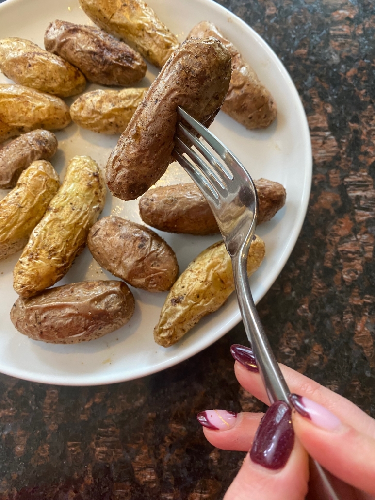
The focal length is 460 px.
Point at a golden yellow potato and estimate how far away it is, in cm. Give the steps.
Position in the image: (62, 229)
Opposite edges: (25, 296), (96, 163)
Apparent span = √((96 − 25)² + (296 − 163)²) = 151 px
Physical span ≈ 7.7 cm
Depth = focal length × physical span / apparent span = 460 × 7.7 / 151 = 23.5 cm
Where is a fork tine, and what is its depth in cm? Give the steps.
Position in the image: (204, 151)
Opposite edges: (177, 123), (231, 179)
Apparent span = √((231 − 177)² + (179 − 123)²) = 78 px
Physical span ≈ 3.0 cm
Depth = focal length × physical span / apparent span = 460 × 3.0 / 78 = 17.7 cm
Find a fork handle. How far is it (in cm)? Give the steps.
Position in the image: (257, 332)
Opposite edges: (233, 256), (278, 400)
Apparent span = √((278 − 233)² + (400 − 256)²) = 151 px
Physical span ≈ 5.0 cm
Depth = focal length × physical span / apparent span = 460 × 5.0 / 151 = 15.2 cm
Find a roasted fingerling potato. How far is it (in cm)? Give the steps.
Position in the image: (159, 114)
Opposite edges: (113, 192), (219, 42)
Apparent span = √((219 − 113)² + (192 − 42)²) = 184 px
Physical span ≈ 7.1 cm
Depth = focal length × physical span / apparent span = 460 × 7.1 / 184 = 17.8 cm
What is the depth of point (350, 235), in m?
0.255
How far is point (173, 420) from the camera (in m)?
0.237
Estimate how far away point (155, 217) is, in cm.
23.0
